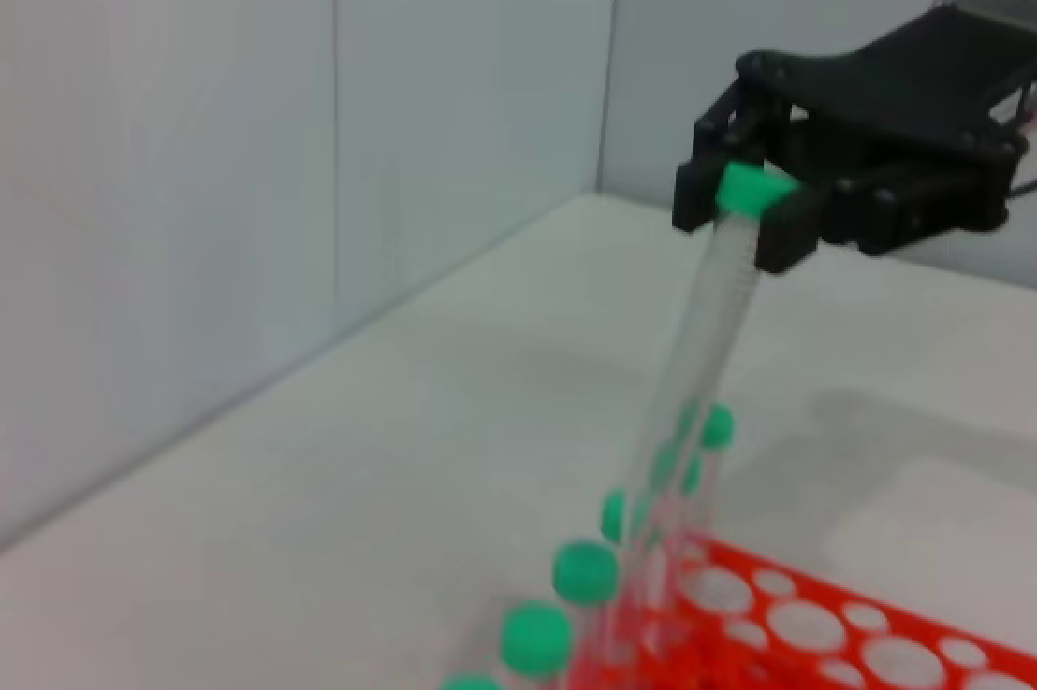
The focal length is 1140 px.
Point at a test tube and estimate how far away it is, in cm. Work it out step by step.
Position in the image: (538, 631)
Opposite edges: (502, 661), (569, 661)
Apparent span = 569 - 502 = 67 px
Real span ≈ 2.0 cm
Distance = focal length × real span / apparent span = 1140 × 2.0 / 67 = 34.0 cm
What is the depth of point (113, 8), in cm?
51.2
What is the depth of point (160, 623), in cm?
49.3
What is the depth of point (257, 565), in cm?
53.1
